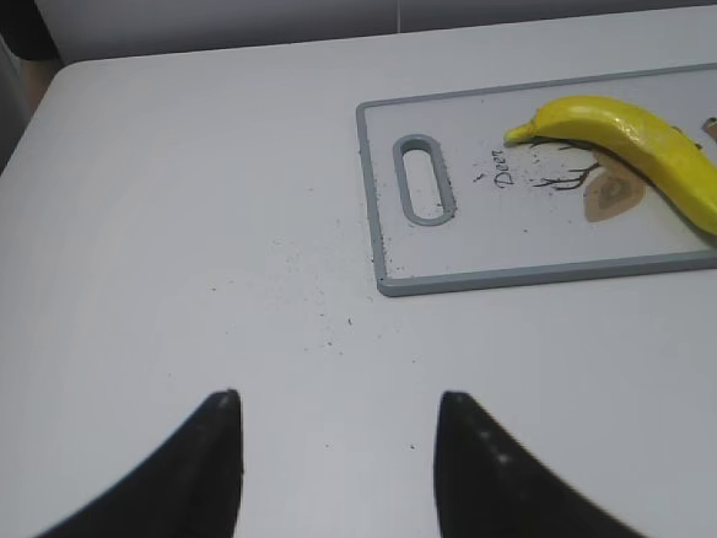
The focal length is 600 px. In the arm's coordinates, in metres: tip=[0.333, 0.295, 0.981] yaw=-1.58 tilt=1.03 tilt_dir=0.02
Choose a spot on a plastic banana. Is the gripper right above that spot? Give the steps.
Plastic banana: pixel (652, 146)
Going straight down, the gripper lands: below the picture
Error right in the picture ≈ 0.224 m
Error up in the picture ≈ 0.304 m
Picture right, in the arm's axes = (cos(yaw), sin(yaw)) = (cos(-1.58), sin(-1.58)) = (-0.009, -1.000)
Picture up, in the arm's axes = (-sin(yaw), cos(yaw)) = (1.000, -0.009)
Move = error right × picture right + error up × picture up = 0.224 × (-0.009, -1.000) + 0.304 × (1.000, -0.009) = (0.302, -0.227) m
Target = tip + move = (0.333, 0.295) + (0.302, -0.227) = (0.635, 0.068) m
Length of the move = √(0.302² + (-0.227)²) = 0.378 m
Lined up (within 0.02 m)? 0.378 ≥ 0.02, so no
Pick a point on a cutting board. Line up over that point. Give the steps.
Cutting board: pixel (489, 215)
Going straight down, the gripper lands: below the picture
Error right in the picture ≈ 0.108 m
Error up in the picture ≈ 0.271 m
Picture right, in the arm's axes = (cos(yaw), sin(yaw)) = (cos(-1.58), sin(-1.58)) = (-0.009, -1.000)
Picture up, in the arm's axes = (-sin(yaw), cos(yaw)) = (1.000, -0.009)
Move = error right × picture right + error up × picture up = 0.108 × (-0.009, -1.000) + 0.271 × (1.000, -0.009) = (0.270, -0.110) m
Target = tip + move = (0.333, 0.295) + (0.270, -0.110) = (0.603, 0.185) m
Length of the move = √(0.270² + (-0.110)²) = 0.292 m
Lined up before moving (within 0.02 m)? 0.292 ≥ 0.02, so no
